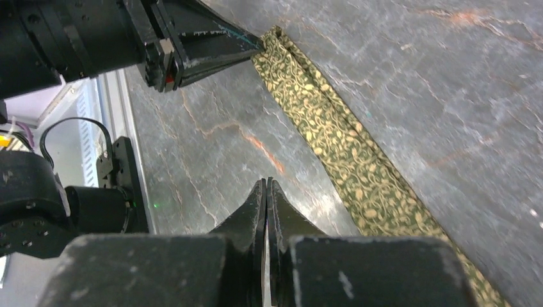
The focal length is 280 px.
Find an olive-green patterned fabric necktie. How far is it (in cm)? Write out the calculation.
Position in the image: (389, 212)
Endpoints: (344, 203), (392, 165)
Span in the image = √((392 − 344)² + (203 − 165)²) = 61 px
Actual span ≈ 4.3 cm
Depth = focal length × actual span / span in the image = 280 × 4.3 / 61 = 19.7 cm
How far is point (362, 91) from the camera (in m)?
0.21
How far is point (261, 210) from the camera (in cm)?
9.9
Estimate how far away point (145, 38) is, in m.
0.18
